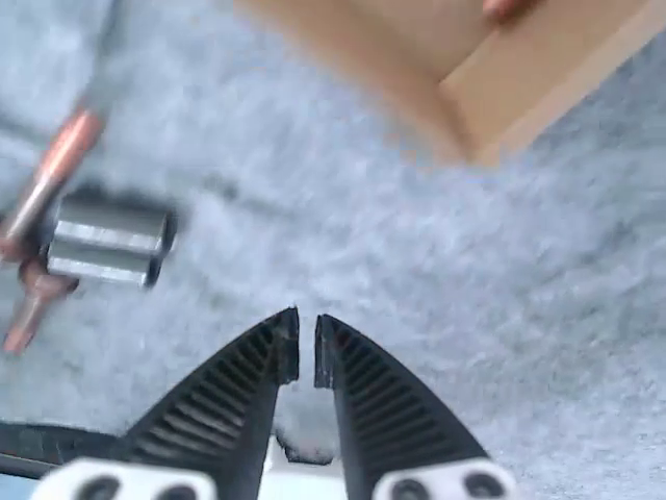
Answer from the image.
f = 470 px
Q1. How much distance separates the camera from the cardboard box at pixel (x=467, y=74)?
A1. Approximately 12.5 cm.

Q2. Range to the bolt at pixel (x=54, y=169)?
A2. Maybe 14.9 cm.

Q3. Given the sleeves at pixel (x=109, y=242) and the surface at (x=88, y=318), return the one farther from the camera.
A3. The surface at (x=88, y=318), it's more distant.

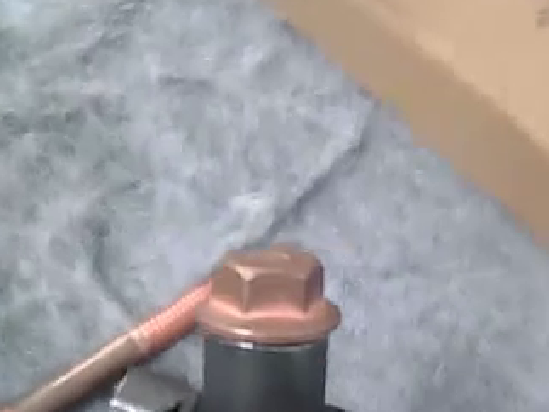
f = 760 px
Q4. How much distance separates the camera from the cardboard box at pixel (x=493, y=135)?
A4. Approximately 18.2 cm.

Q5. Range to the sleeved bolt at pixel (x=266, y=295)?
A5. Maybe 11.0 cm.

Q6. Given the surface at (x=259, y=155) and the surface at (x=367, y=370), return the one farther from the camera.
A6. The surface at (x=259, y=155), it's more distant.

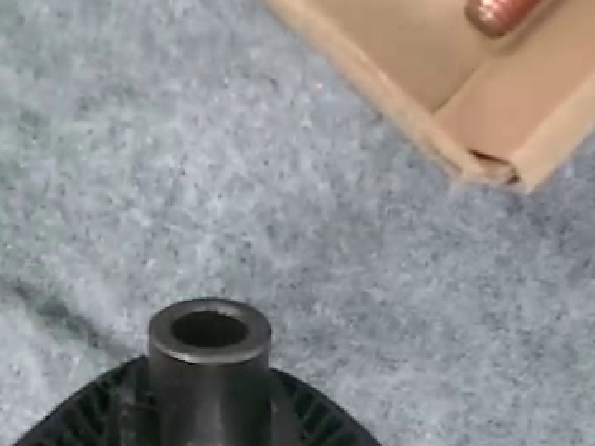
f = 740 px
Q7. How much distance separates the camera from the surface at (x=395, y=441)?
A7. Approximately 15.2 cm.

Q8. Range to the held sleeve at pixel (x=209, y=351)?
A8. Maybe 10.9 cm.

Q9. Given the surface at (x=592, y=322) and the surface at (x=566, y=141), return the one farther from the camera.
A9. The surface at (x=592, y=322), it's more distant.

